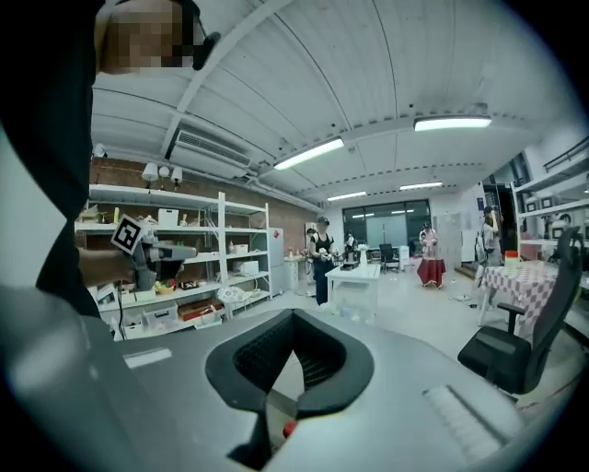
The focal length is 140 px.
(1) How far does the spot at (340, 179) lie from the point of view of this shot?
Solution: 3.61 m
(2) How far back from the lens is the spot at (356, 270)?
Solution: 1.63 m
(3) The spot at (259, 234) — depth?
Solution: 2.87 m
